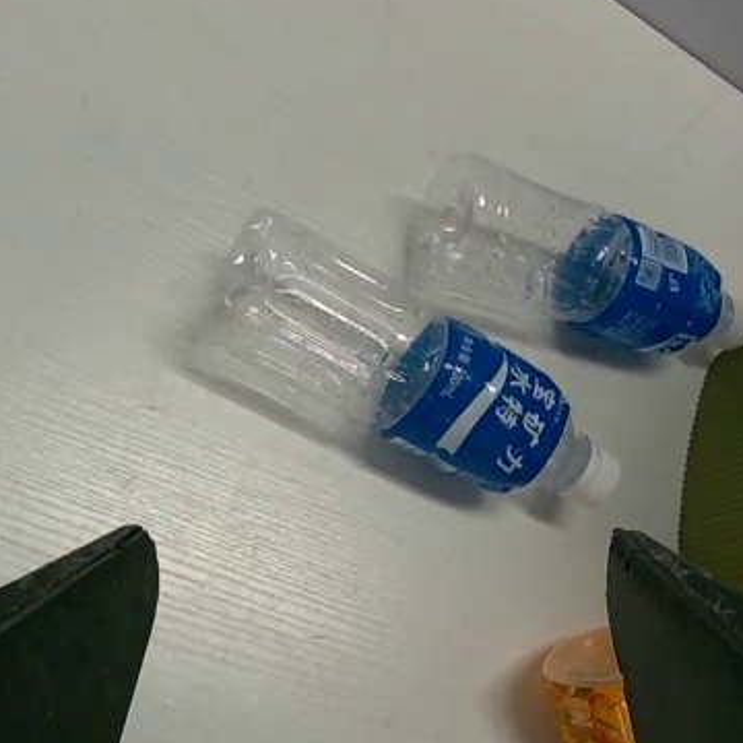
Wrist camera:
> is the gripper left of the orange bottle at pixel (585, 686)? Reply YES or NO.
YES.
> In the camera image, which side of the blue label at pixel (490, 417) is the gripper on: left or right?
left
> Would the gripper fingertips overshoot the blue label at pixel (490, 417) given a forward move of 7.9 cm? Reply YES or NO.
NO.
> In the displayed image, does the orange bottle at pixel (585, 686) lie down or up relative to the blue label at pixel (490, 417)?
down
